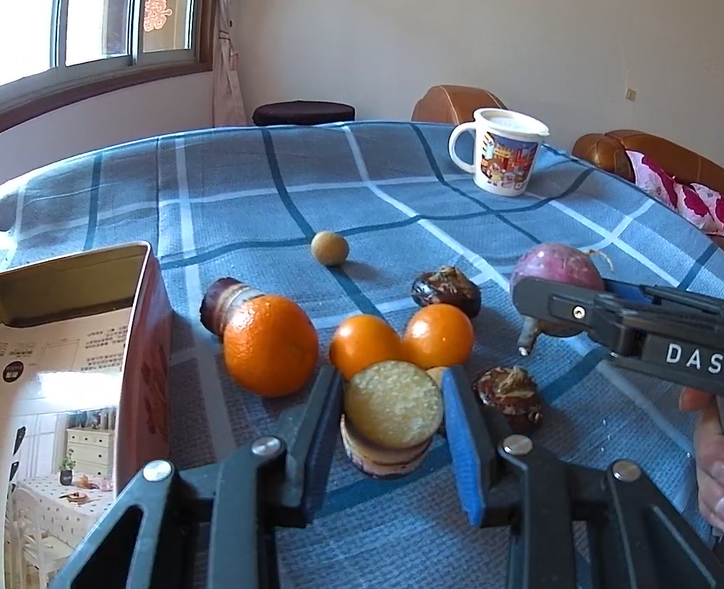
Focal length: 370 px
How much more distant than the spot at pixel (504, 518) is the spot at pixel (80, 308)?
around 132 millimetres
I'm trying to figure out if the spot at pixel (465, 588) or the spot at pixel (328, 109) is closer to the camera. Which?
the spot at pixel (465, 588)
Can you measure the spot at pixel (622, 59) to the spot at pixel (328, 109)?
around 2184 millimetres
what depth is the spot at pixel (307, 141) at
around 412 millimetres
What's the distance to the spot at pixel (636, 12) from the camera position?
around 1497 millimetres
